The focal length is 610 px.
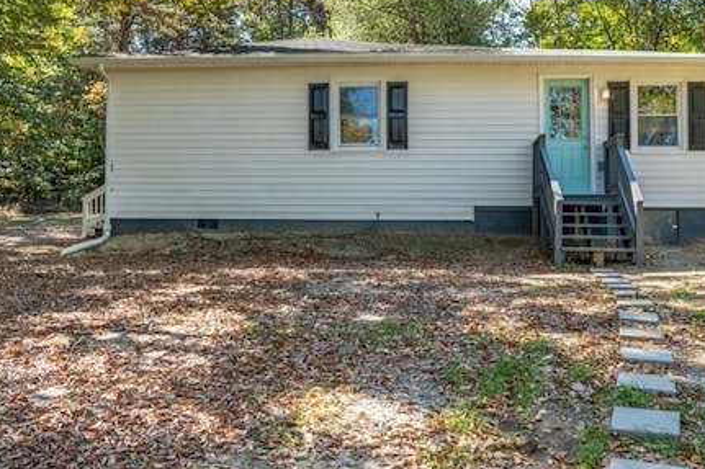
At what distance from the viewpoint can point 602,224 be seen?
801 cm

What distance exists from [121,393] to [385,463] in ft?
5.45

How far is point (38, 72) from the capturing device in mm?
17542

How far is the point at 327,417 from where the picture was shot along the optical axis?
310 centimetres

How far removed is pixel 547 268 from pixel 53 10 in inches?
361

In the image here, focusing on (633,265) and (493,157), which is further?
(493,157)

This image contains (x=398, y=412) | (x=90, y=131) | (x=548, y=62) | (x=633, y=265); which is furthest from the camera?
(x=90, y=131)

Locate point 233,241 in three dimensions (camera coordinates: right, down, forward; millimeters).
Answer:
(-1815, 87, 9452)

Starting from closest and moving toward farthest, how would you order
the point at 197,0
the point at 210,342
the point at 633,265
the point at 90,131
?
the point at 210,342, the point at 633,265, the point at 197,0, the point at 90,131

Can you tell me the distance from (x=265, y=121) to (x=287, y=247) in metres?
2.05

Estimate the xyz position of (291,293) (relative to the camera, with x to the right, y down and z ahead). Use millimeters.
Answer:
(-588, 570, 6082)

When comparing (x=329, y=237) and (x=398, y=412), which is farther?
(x=329, y=237)

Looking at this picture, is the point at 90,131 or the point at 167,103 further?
the point at 90,131

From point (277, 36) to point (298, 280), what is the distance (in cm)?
1817

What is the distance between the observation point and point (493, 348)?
4113 millimetres

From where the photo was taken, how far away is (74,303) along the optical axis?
230 inches

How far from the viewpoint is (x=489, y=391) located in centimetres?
336

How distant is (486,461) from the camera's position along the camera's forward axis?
261cm

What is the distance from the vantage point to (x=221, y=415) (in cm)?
316

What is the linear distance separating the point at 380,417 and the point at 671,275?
200 inches

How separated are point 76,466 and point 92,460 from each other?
69mm

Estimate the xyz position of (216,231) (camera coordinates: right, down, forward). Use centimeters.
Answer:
(-213, -7, 977)

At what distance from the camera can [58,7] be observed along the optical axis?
11.7 metres
